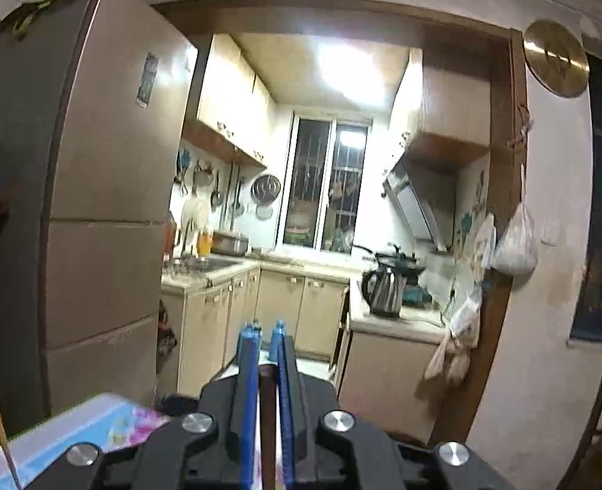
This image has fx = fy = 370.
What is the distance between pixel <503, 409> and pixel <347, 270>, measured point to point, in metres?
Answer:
2.17 metres
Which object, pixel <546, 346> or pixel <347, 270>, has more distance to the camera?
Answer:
pixel <347, 270>
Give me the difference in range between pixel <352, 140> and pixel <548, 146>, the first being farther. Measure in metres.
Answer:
2.39 metres
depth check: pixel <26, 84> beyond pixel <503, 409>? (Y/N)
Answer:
N
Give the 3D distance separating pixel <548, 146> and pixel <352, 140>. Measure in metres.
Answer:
2.52 metres
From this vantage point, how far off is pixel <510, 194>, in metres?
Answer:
1.27 metres
